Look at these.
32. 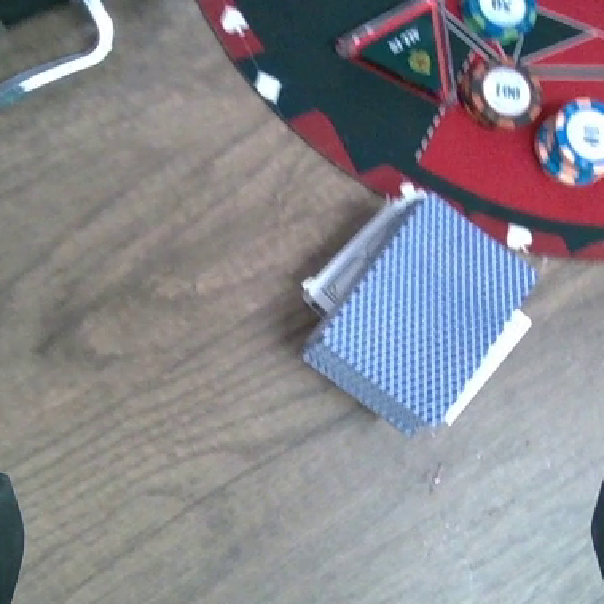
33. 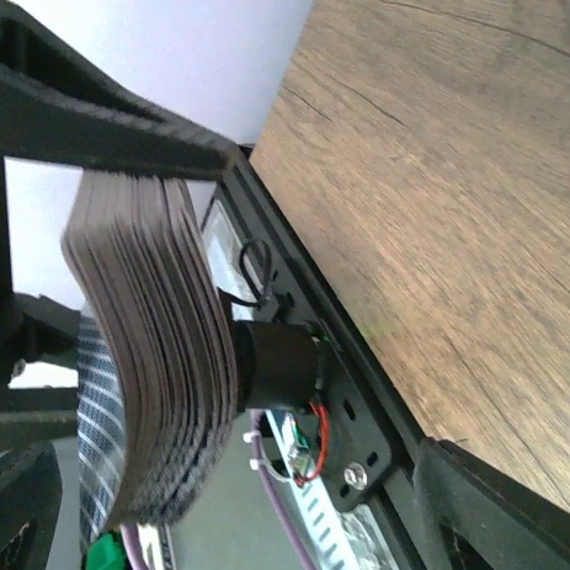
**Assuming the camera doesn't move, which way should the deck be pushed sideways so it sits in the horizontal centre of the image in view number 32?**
Left

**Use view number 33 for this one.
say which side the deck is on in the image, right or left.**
Left

